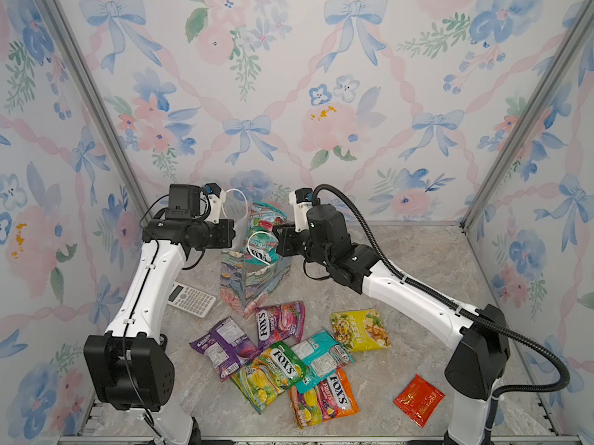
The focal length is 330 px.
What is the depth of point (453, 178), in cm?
112.2
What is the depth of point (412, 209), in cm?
123.2
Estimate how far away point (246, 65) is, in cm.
85.7
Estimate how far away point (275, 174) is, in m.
1.12
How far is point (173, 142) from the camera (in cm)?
101.5
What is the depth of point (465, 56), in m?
0.84
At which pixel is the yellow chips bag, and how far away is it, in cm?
(362, 330), 94.1 cm
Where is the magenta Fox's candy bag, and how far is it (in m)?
(282, 322), 0.927 m
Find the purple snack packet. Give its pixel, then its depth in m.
(227, 346), 0.891 m
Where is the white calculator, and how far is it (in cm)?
(185, 298), 100.8 cm
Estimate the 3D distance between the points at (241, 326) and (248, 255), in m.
0.27
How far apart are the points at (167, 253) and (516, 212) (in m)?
1.03
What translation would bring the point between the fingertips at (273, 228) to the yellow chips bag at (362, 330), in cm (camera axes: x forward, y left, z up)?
14.5, -24.5, -27.7
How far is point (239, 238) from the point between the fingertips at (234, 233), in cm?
3.9
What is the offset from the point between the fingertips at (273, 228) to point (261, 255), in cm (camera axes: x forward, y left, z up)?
2.4, 3.2, -6.4
